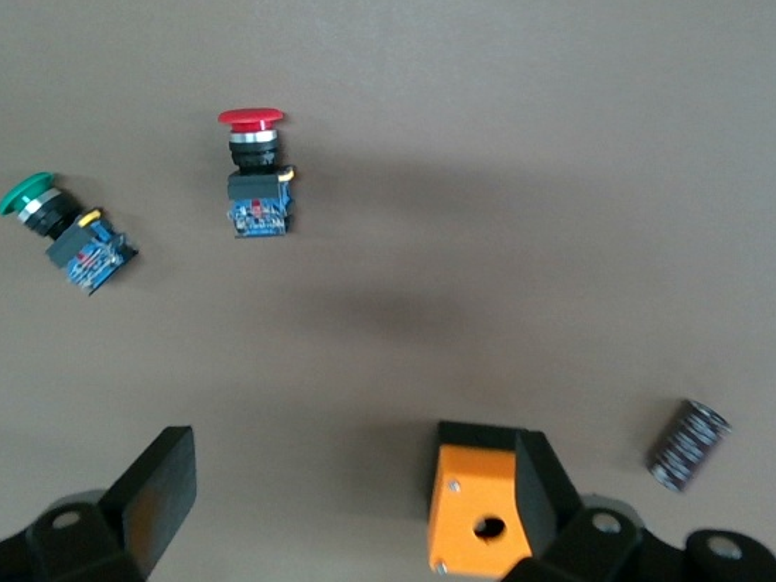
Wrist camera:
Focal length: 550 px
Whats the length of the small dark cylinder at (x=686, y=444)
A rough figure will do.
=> 65 mm
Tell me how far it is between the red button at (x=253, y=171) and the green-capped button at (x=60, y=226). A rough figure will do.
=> 132 mm
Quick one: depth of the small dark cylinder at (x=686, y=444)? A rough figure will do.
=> 392 mm
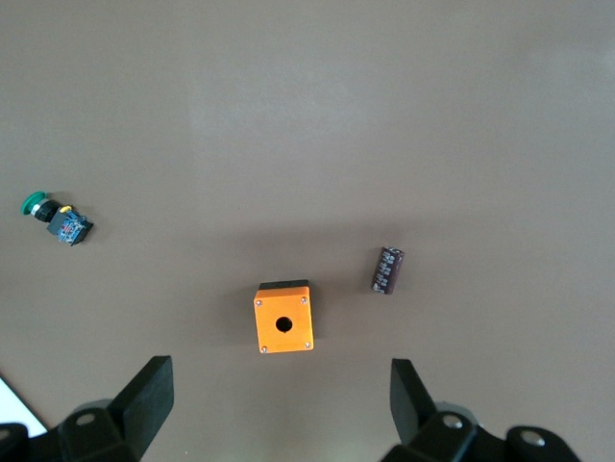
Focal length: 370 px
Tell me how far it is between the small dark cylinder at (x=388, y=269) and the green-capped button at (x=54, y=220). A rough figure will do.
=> 454 mm
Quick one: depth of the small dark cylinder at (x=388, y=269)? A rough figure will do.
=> 510 mm
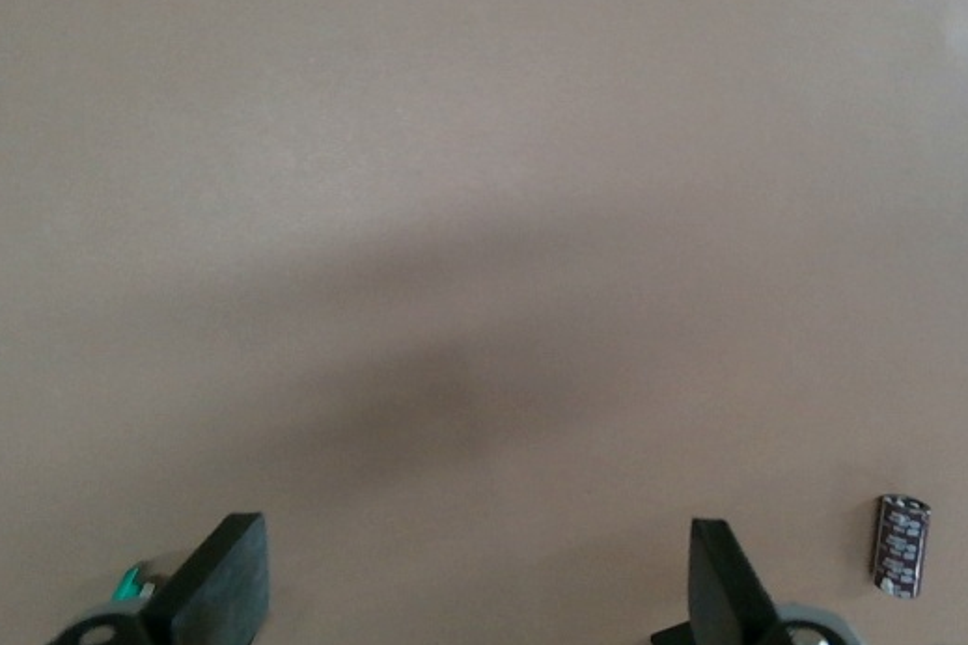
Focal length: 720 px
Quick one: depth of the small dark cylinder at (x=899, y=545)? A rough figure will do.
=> 483 mm
